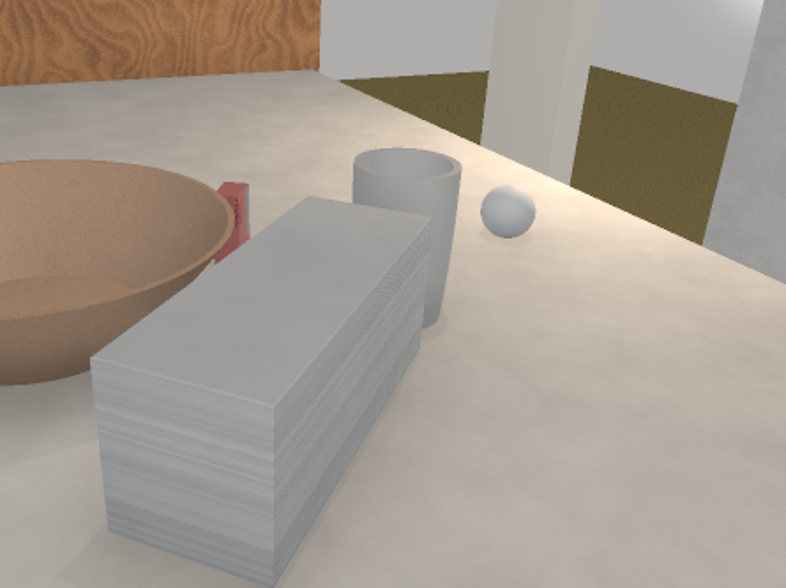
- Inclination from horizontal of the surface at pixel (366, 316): 90°
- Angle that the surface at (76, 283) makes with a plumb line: 88°
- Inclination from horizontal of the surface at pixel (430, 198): 90°
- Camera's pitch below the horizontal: 26°
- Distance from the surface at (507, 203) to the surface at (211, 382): 383 mm
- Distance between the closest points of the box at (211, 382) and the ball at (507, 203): 180 mm
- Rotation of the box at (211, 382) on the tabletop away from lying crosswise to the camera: 72°
